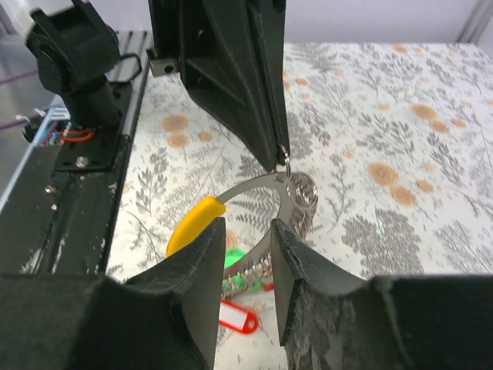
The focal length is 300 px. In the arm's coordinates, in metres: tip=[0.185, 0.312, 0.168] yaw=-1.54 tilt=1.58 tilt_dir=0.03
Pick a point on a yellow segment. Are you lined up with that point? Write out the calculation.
Yellow segment: pixel (208, 208)
Where the gripper would land if lowered straight down: (241, 325)
Gap right in the image ≈ -0.022 m
Gap up in the image ≈ 0.019 m
Image right, in the arm's axes = (cos(yaw), sin(yaw)) = (cos(-1.54), sin(-1.54)) = (0.031, -1.000)
Image up, in the arm's axes = (-sin(yaw), cos(yaw)) = (1.000, 0.031)
Move = gap right × image right + gap up × image up = -0.022 × (0.031, -1.000) + 0.019 × (1.000, 0.031) = (0.018, 0.023) m
Target = tip + move = (0.185, 0.312) + (0.018, 0.023) = (0.203, 0.335) m
Length of the move = √(0.018² + 0.023²) = 0.029 m
Lined up (within 0.02 m)? 0.029 ≥ 0.02, so no
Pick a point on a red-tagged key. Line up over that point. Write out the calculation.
Red-tagged key: pixel (235, 317)
Where the gripper would land if lowered straight down: (241, 325)
Gap right in the image ≈ -0.006 m
Gap up in the image ≈ 0.006 m
Image right, in the arm's axes = (cos(yaw), sin(yaw)) = (cos(-1.54), sin(-1.54)) = (0.031, -1.000)
Image up, in the arm's axes = (-sin(yaw), cos(yaw)) = (1.000, 0.031)
Move = gap right × image right + gap up × image up = -0.006 × (0.031, -1.000) + 0.006 × (1.000, 0.031) = (0.006, 0.006) m
Target = tip + move = (0.185, 0.312) + (0.006, 0.006) = (0.191, 0.318) m
Length of the move = √(0.006² + 0.006²) = 0.008 m
Lined up before the move (within 0.02 m)? 0.008 < 0.02, so yes
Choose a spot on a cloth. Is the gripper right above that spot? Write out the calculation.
Cloth: pixel (390, 129)
Where the gripper would land if lowered straight down: (241, 325)
Gap right in the image ≈ 0.223 m
Gap up in the image ≈ 0.288 m
Image right, in the arm's axes = (cos(yaw), sin(yaw)) = (cos(-1.54), sin(-1.54)) = (0.031, -1.000)
Image up, in the arm's axes = (-sin(yaw), cos(yaw)) = (1.000, 0.031)
Move = gap right × image right + gap up × image up = 0.223 × (0.031, -1.000) + 0.288 × (1.000, 0.031) = (0.295, -0.214) m
Target = tip + move = (0.185, 0.312) + (0.295, -0.214) = (0.480, 0.098) m
Length of the move = √(0.295² + (-0.214)²) = 0.364 m
Lined up (within 0.02 m)? 0.364 ≥ 0.02, so no
